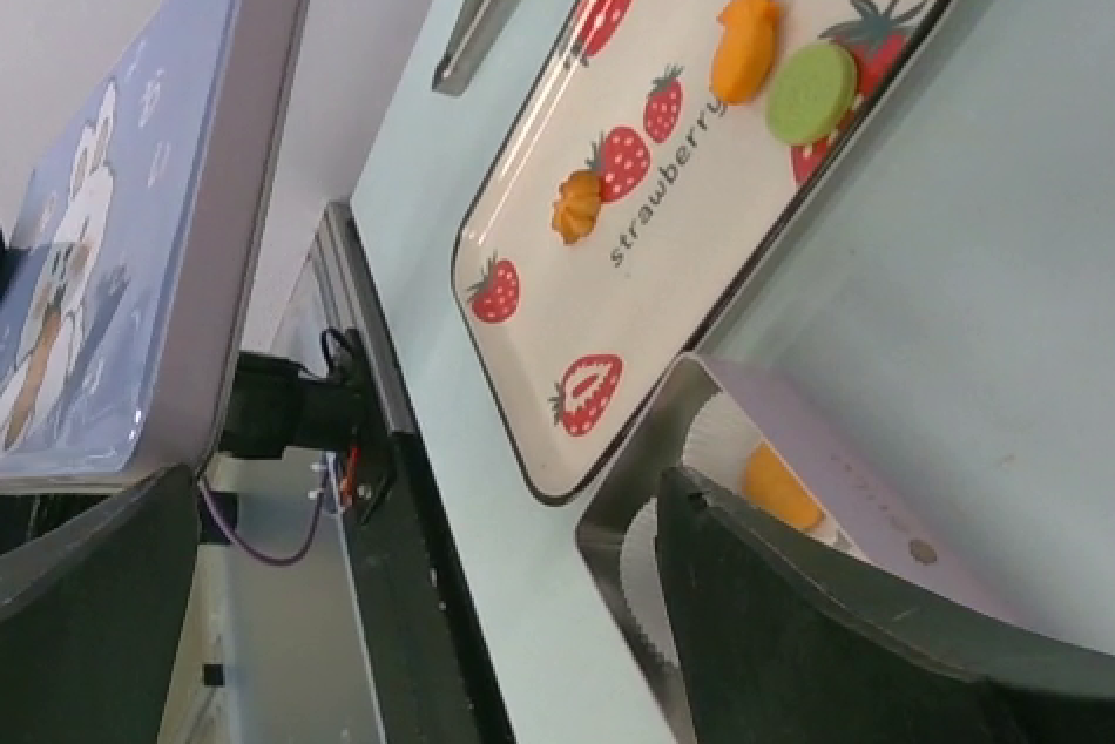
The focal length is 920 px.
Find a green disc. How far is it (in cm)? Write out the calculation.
Position in the image: (811, 92)
Edges: (772, 131), (848, 55)
Span in the image = √((848 - 772)² + (131 - 55)²) = 107 px
True span ≈ 4.4 cm
Distance from the camera = focal length × true span / span in the image = 920 × 4.4 / 107 = 37.8 cm
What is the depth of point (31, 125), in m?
0.90
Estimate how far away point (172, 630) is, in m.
0.13
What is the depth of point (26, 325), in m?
0.24
